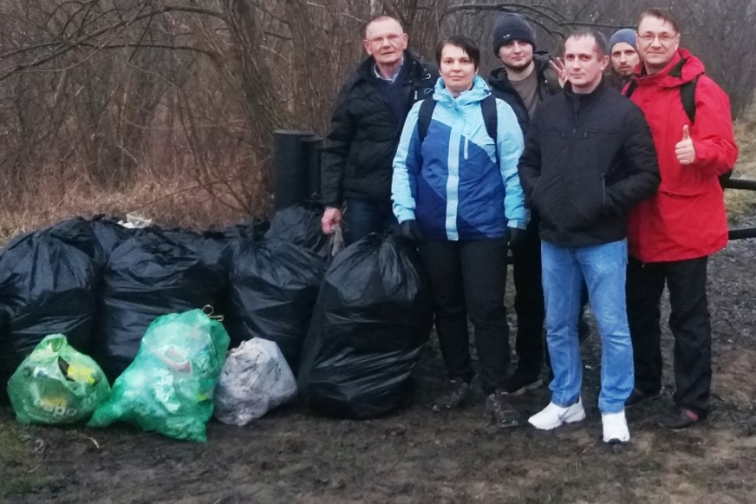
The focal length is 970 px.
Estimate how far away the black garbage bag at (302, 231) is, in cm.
476.6
